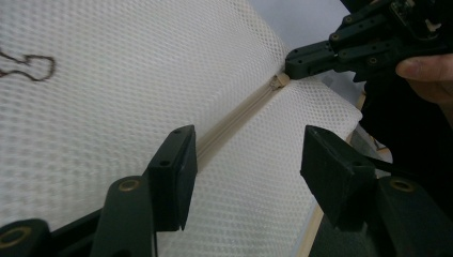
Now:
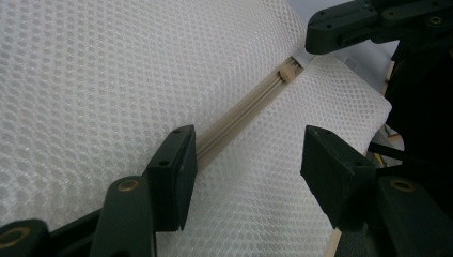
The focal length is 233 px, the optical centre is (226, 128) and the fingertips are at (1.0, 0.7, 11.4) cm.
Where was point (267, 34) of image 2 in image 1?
[256, 58]
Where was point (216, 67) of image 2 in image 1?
[216, 81]
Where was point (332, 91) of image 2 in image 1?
[309, 103]
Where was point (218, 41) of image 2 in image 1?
[218, 63]
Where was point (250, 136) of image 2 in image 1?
[243, 139]
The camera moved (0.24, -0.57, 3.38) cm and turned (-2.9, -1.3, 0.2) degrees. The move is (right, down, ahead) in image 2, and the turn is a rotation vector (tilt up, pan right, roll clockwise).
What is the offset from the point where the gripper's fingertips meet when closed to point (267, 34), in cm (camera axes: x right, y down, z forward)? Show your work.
Match in image 1: (256, 58)
Lens distortion: small, but the shift is too small to rely on once the turn is undone
Depth by eye ≈ 17.4 cm
Right of the camera = (x − centre x) × depth / focal length = (267 − 226) × 17.4 / 233 = 3.1 cm
Down from the camera = (y − centre y) × depth / focal length = (34 − 128) × 17.4 / 233 = -7.0 cm
From the fingertips = (right, down, depth) − fingertips = (3.1, -7.0, 17.4) − (1.0, 0.7, 11.4) = (2.1, -7.7, 6.0) cm
Between the fingers? no
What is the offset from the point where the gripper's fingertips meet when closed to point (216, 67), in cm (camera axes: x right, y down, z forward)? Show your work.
Match in image 1: (216, 81)
Lens distortion: small
Without the rotation = (216, 81) rotated by (2.9, 1.3, -0.2) degrees = (221, 69)
Parallax in x = 221 − 216 = 5 px, too small to triangulate
Depth by eye ≈ 14.4 cm
Right of the camera = (x − centre x) × depth / focal length = (216 − 226) × 14.4 / 233 = -0.6 cm
Down from the camera = (y − centre y) × depth / focal length = (67 − 128) × 14.4 / 233 = -3.8 cm
From the fingertips = (right, down, depth) − fingertips = (-0.6, -3.8, 14.4) − (1.0, 0.7, 11.4) = (-1.6, -4.5, 3.0) cm
Between the fingers? no
